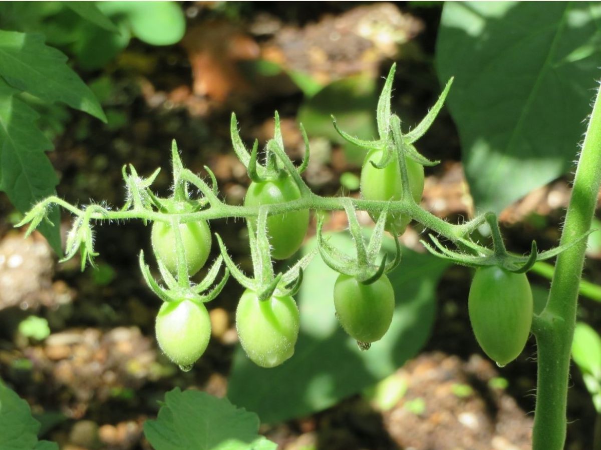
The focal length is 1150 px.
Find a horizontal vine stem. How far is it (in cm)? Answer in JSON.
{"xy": [280, 207], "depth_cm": 29.6}
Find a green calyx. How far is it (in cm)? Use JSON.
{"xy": [265, 264], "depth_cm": 28.7}
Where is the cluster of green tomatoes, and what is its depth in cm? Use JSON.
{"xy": [288, 234], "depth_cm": 30.7}
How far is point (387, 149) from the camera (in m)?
0.313
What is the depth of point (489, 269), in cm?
28.5
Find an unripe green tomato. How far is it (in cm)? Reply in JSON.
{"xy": [500, 312], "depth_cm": 28.2}
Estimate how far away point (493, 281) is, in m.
0.283
